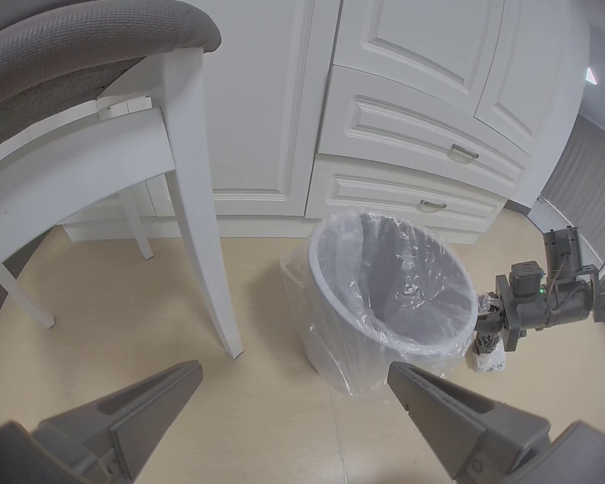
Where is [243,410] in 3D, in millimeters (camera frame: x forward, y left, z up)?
(269, 97, -280)

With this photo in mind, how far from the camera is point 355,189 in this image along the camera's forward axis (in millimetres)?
526

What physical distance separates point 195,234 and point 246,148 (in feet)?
1.098

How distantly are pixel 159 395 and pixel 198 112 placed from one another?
0.468 ft

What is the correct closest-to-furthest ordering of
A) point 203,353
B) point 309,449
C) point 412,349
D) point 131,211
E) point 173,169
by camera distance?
point 173,169, point 412,349, point 309,449, point 203,353, point 131,211

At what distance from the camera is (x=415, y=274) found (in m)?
0.296

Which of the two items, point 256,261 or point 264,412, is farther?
point 256,261

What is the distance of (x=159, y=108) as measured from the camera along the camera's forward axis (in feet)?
0.289

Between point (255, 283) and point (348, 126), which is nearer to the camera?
point (348, 126)

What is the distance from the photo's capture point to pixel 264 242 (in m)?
0.587

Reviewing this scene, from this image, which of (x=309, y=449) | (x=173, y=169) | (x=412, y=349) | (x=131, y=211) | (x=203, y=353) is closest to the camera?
(x=173, y=169)

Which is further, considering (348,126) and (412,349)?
(348,126)

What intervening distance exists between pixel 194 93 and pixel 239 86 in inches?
12.64

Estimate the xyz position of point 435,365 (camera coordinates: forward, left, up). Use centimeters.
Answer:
(15.9, -13.2, -11.7)

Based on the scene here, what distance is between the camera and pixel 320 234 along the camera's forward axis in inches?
10.07

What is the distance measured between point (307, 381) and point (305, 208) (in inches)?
16.13

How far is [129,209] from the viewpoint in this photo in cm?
38.2

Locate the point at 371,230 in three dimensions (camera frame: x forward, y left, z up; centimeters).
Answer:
(32.0, -10.8, 2.0)

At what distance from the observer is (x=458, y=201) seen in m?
0.590

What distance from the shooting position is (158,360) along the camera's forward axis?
0.297 m

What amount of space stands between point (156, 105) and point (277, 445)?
429mm

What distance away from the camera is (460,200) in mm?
589

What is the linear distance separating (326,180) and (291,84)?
9.03 inches
